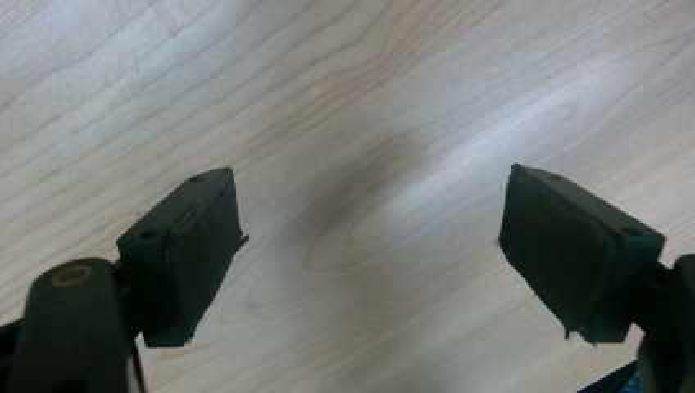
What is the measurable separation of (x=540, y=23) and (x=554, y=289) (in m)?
0.10

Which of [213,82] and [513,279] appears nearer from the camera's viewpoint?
[213,82]

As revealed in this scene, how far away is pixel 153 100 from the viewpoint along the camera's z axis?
13.1cm

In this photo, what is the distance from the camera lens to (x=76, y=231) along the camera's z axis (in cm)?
14.1

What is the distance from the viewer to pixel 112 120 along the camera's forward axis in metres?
0.13

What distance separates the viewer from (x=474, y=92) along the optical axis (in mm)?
137

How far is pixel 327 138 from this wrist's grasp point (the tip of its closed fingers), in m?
0.04

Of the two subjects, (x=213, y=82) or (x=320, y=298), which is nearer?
(x=213, y=82)

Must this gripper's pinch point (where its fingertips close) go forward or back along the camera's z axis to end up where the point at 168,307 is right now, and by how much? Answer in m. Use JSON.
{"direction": "back", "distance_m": 0.035}

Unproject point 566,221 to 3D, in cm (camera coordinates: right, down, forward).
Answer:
(4.9, 0.6, 8.0)

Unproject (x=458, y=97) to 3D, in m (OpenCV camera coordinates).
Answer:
(0.043, -0.039, 0.137)

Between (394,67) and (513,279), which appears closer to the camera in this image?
(394,67)

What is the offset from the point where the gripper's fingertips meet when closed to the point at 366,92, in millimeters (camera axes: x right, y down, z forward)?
(2, -35, 28)

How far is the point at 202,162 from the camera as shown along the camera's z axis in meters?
0.14

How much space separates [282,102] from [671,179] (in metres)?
0.17

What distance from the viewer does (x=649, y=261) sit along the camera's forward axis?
68mm

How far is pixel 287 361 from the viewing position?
0.527 feet

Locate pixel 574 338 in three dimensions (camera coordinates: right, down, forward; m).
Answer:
(0.107, 0.067, 0.166)

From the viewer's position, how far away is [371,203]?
5.73 inches

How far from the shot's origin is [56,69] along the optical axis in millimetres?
127

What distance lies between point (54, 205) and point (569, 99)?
207 millimetres

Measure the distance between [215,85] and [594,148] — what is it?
0.15 metres

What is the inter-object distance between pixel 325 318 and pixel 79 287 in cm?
10.6

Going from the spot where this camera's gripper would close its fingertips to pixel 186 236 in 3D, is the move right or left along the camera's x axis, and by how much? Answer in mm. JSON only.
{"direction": "left", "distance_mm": 39}
